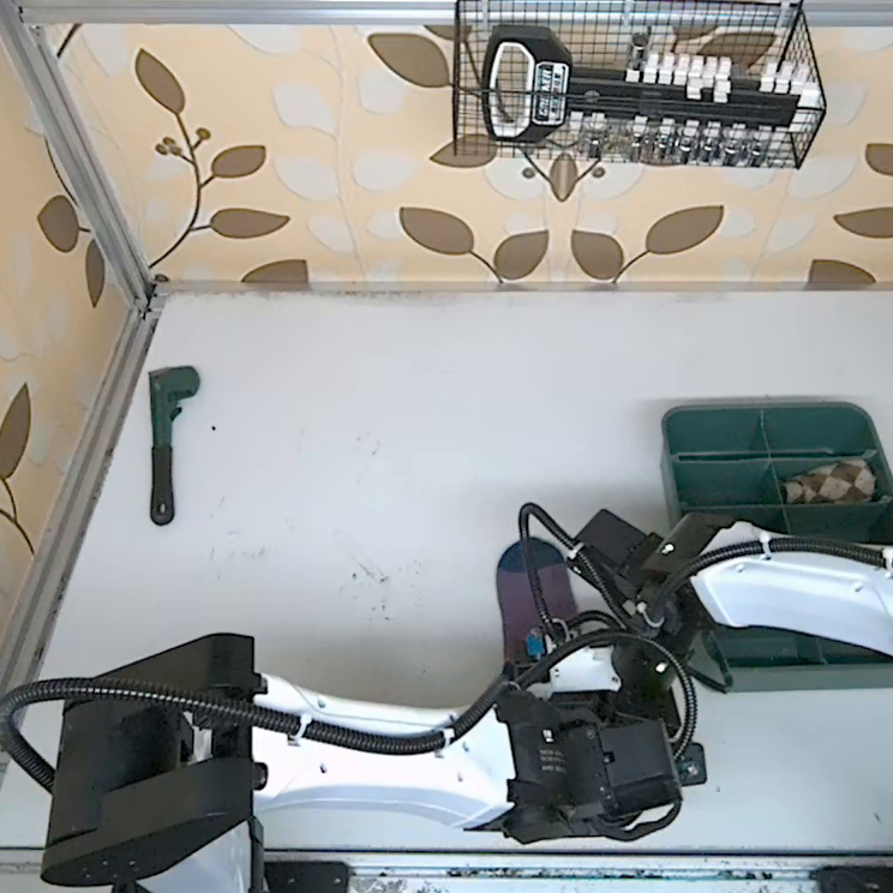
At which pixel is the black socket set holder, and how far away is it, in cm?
(531, 90), 85.1 cm
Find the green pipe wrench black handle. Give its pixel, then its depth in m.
(165, 383), 1.104 m
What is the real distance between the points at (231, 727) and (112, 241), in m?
0.891
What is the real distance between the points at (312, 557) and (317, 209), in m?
0.459
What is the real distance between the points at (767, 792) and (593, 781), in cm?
31.0
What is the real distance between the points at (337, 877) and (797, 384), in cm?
76.0
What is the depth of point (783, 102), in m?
0.836
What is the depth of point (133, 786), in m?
0.449
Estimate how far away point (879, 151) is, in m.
1.091
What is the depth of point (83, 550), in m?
0.988
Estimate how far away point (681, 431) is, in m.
1.015
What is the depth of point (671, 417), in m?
0.996
